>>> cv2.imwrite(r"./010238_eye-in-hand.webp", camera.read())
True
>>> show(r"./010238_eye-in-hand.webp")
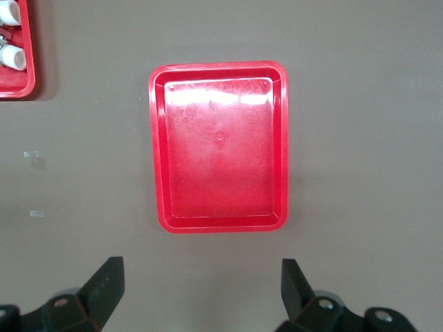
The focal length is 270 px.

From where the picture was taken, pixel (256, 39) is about 52.1 cm away.
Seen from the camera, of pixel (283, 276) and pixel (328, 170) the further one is pixel (328, 170).
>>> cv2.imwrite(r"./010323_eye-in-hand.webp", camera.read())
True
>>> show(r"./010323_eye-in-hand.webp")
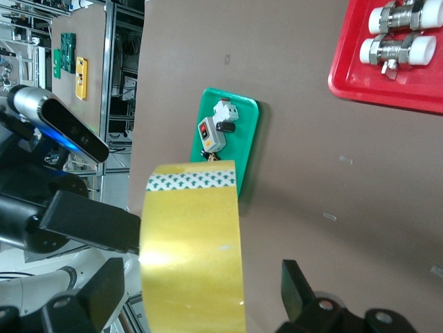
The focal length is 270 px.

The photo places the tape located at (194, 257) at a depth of 11.3 cm.
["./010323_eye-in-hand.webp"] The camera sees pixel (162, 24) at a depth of 114.3 cm.
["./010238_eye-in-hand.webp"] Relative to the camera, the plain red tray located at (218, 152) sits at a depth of 55.4 cm.
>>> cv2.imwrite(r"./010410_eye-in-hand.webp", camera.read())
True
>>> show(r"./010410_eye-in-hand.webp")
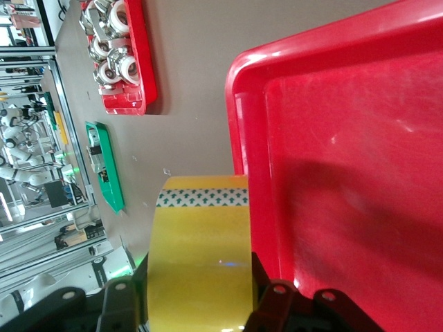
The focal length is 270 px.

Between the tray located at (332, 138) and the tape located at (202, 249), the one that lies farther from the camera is the tray.
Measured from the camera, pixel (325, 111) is 20.1 cm away.
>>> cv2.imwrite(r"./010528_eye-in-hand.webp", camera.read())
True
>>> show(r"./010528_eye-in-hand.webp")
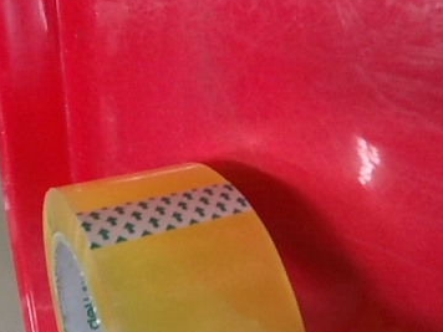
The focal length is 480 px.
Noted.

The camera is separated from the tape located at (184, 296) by 12.2 cm.
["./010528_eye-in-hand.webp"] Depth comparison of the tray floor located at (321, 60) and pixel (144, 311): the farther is the tray floor located at (321, 60).
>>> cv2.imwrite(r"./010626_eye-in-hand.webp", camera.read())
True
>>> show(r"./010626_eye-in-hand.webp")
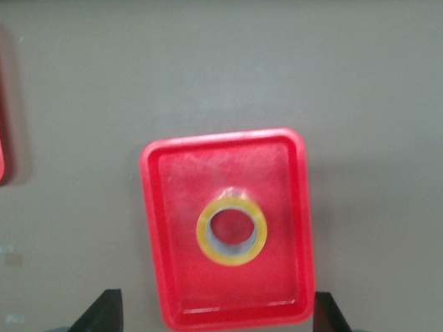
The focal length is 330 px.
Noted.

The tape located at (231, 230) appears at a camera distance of 56.1 cm.
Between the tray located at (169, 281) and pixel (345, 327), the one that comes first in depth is pixel (345, 327).
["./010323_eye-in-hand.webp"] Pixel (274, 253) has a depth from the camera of 70.7 cm.
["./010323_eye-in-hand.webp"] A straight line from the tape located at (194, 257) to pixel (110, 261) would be 5.7 cm long.
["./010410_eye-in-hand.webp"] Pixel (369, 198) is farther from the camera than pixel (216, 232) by 7.4 cm.
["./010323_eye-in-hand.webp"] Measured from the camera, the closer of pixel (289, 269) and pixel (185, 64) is pixel (289, 269).
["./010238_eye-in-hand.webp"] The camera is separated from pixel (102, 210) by 58.0 cm.
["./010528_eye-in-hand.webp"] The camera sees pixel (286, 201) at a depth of 16.6 cm.
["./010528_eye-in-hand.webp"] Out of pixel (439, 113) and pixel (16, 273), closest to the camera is pixel (439, 113).
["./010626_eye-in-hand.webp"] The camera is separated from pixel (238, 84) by 54.1 cm.
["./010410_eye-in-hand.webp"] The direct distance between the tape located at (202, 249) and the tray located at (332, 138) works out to 14.0 cm.
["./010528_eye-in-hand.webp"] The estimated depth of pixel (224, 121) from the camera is 17.5 cm.
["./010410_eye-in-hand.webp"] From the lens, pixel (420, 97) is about 14.9 cm away.
